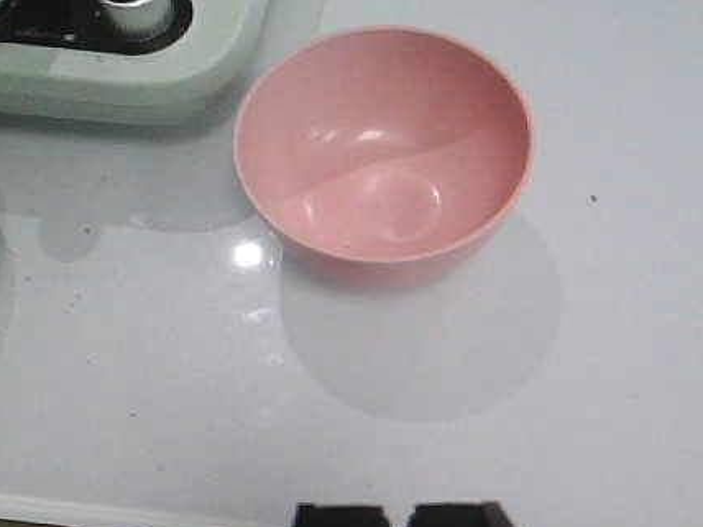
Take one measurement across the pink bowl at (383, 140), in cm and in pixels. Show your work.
Physical size ≈ 13.2 cm
Edge pixels: (235, 145), (531, 145)
Size in the image = 531 − 235 = 296 px
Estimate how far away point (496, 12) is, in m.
0.477
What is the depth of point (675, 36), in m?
0.465
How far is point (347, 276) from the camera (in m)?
0.351
